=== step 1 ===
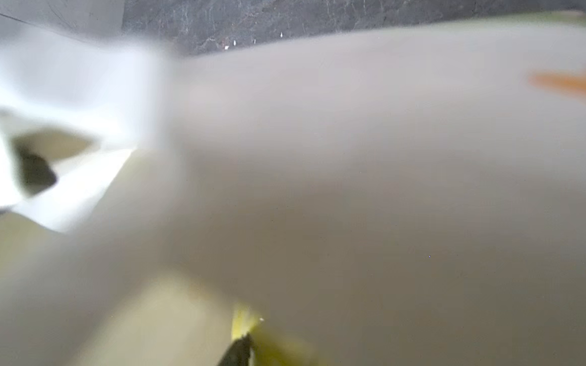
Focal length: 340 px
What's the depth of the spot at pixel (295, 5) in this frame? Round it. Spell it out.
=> thirty-six centimetres
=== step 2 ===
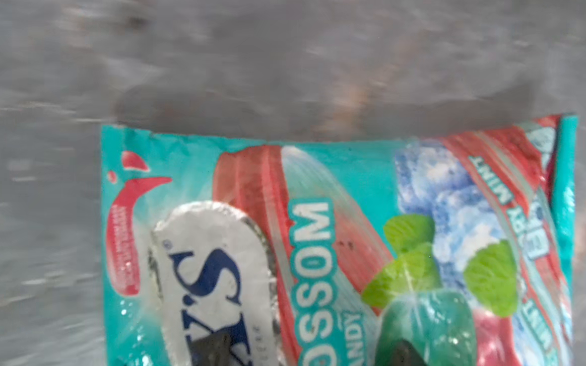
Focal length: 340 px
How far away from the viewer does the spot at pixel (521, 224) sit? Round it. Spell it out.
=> nine centimetres
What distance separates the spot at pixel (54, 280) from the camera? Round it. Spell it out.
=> eleven centimetres
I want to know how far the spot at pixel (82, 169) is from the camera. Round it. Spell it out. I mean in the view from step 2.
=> ten centimetres
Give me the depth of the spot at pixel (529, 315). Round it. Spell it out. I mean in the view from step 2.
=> nine centimetres
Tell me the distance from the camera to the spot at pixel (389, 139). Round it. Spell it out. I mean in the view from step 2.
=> twelve centimetres
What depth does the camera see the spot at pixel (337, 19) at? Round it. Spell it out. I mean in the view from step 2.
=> eleven centimetres
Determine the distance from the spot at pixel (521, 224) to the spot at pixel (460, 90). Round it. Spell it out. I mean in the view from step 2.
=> five centimetres
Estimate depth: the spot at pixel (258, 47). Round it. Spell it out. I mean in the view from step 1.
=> thirty-nine centimetres
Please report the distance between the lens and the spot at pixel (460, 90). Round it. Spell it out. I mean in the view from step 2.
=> twelve centimetres
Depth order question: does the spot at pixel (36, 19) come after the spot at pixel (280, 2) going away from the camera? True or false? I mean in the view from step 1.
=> true
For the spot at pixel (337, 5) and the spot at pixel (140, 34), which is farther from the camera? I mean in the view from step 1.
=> the spot at pixel (140, 34)
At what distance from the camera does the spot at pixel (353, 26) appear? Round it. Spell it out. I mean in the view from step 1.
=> thirty-two centimetres
